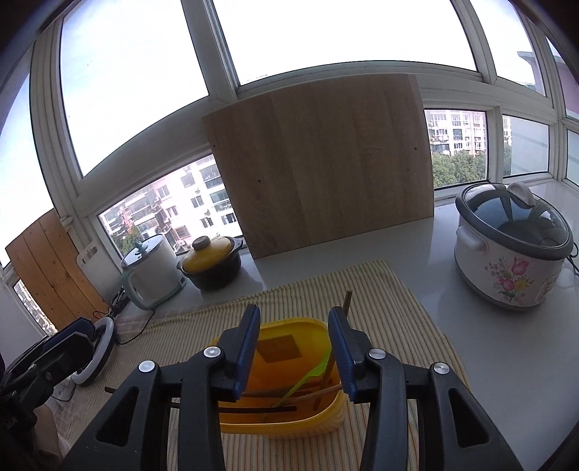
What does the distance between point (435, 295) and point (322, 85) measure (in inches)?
19.93

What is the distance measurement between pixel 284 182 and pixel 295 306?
29.1 centimetres

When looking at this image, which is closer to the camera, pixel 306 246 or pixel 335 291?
pixel 335 291

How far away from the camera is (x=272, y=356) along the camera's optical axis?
256mm

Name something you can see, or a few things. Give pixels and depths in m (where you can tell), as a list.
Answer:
- floral rice cooker (510,254)
- yellow plastic holder (282,417): 0.251 m
- green utensil (308,377): 0.211 m
- yellow lid (212,263): 0.512 m
- wooden board (318,167): 0.503 m
- white kettle (152,275): 0.522 m

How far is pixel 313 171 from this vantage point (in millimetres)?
508

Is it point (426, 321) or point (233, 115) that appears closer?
point (426, 321)

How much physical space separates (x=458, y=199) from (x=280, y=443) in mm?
494

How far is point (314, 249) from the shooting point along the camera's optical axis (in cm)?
59.0

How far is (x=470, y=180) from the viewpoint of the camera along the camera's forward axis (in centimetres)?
61.2

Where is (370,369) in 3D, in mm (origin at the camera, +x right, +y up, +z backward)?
(31, -45, -74)

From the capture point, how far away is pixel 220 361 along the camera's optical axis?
72 millimetres

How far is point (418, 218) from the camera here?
565mm

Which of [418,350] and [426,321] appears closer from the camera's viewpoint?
[418,350]

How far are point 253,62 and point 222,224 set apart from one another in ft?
1.681

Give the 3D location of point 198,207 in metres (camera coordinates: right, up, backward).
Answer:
(-0.297, 0.144, -0.661)

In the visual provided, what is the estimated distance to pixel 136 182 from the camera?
1.769 ft

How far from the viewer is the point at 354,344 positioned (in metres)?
0.085
